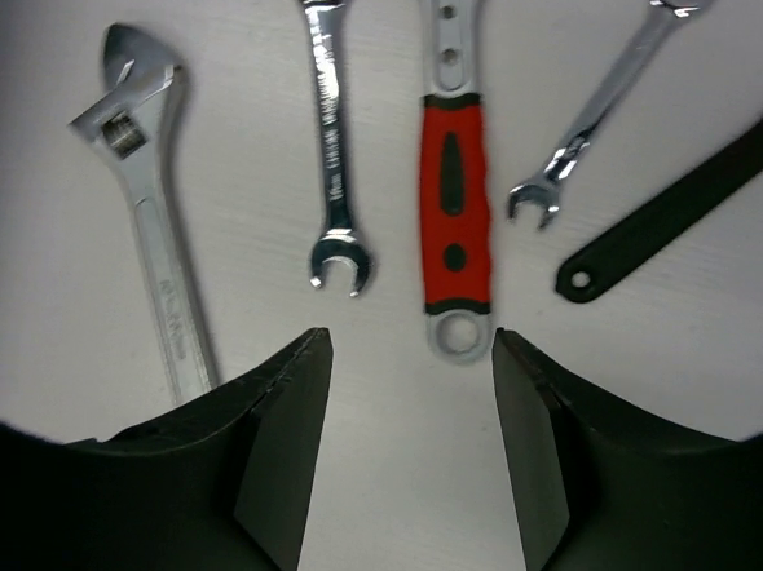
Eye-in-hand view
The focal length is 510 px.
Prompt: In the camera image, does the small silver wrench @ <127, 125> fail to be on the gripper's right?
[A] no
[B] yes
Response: B

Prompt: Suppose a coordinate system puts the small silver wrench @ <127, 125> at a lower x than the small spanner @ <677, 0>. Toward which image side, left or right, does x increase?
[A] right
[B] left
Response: A

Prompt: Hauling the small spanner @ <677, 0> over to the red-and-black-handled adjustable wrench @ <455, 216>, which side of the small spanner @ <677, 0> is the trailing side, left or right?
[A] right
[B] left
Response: A

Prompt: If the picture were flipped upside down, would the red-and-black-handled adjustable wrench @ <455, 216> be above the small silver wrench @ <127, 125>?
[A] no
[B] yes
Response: B

